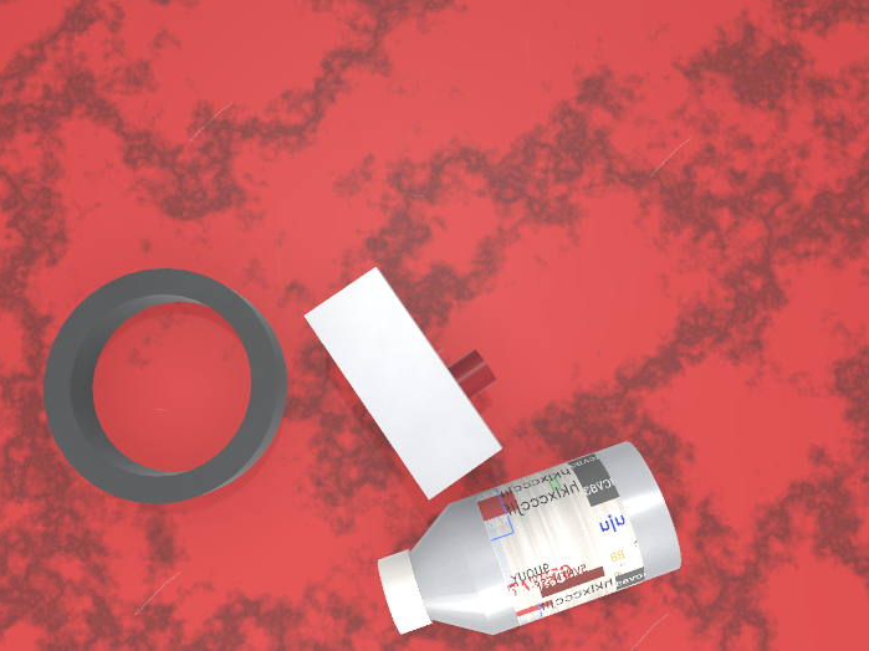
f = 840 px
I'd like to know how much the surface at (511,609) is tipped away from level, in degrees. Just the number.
36
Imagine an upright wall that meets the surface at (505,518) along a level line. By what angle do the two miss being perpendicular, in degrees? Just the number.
39
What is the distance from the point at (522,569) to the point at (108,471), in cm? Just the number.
17.3
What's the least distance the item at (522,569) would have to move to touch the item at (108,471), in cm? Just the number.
6.7
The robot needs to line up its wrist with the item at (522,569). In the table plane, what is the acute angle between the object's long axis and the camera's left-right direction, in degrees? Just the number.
19
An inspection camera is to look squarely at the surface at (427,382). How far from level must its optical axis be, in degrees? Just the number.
90
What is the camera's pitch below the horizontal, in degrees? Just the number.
84
